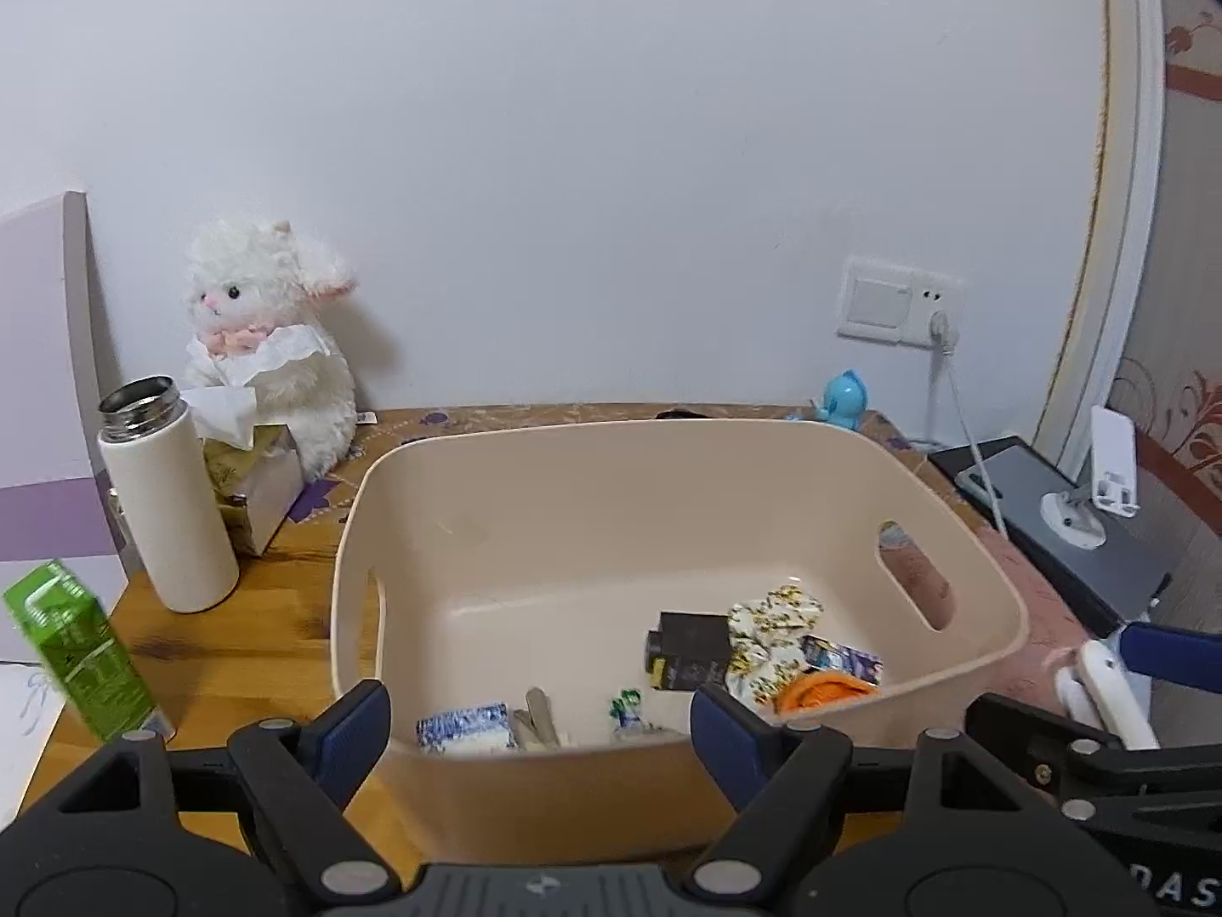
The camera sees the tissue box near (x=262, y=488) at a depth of 43.1 cm.
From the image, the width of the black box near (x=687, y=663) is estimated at 4.6 cm.
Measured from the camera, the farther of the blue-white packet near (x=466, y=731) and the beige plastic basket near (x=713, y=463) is the beige plastic basket.
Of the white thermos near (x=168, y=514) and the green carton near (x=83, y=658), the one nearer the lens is the green carton.
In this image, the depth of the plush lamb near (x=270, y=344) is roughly 44.7 cm.
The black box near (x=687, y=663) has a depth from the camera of 32.3 cm.
